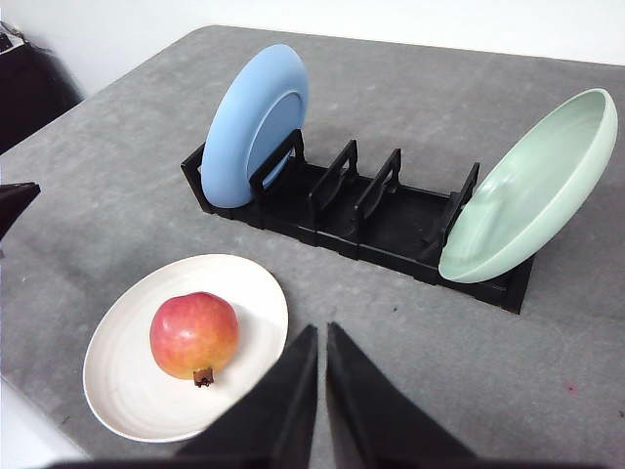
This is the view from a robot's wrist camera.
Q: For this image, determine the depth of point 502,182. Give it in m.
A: The depth is 0.468 m.
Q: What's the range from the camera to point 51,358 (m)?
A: The camera is 0.471 m from point 51,358.
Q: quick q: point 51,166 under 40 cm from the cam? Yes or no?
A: No
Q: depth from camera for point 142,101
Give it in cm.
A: I'd estimate 85.0 cm.
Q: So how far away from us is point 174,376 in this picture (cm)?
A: I'd estimate 40.1 cm.
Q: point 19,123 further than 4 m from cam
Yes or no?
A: No
